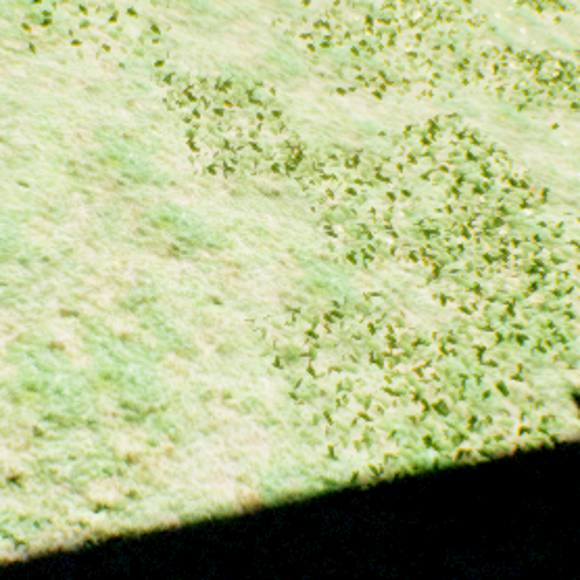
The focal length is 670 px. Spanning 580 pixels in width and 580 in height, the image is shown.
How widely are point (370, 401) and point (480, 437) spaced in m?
0.95

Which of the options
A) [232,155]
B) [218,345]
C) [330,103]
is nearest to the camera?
[218,345]

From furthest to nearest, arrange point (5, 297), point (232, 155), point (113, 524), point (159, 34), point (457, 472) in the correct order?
point (159, 34), point (232, 155), point (457, 472), point (5, 297), point (113, 524)

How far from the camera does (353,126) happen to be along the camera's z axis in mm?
7098

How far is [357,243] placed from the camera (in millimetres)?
5851

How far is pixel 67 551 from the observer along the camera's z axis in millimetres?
3365

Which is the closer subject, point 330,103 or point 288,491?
point 288,491

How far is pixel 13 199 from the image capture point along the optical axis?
14.8 feet

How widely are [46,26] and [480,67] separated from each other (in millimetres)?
6097

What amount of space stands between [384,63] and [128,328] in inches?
217

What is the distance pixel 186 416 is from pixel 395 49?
6.26 m

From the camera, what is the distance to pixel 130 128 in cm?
551

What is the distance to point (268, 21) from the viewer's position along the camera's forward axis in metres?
7.73

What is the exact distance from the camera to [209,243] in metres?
5.12

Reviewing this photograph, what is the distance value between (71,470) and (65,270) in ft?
4.53

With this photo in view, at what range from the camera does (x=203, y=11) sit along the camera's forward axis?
7245 millimetres

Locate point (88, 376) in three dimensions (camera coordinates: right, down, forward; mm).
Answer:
(-1236, 522, 3978)

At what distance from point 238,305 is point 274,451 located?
3.63ft

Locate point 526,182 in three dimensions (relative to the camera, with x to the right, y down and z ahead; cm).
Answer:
(262, -125, 793)

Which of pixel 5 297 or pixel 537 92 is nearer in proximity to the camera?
pixel 5 297

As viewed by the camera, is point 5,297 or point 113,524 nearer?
point 113,524

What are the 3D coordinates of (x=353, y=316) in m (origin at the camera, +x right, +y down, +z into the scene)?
(0.46, 0.19, 5.31)

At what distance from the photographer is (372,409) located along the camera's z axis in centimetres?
487
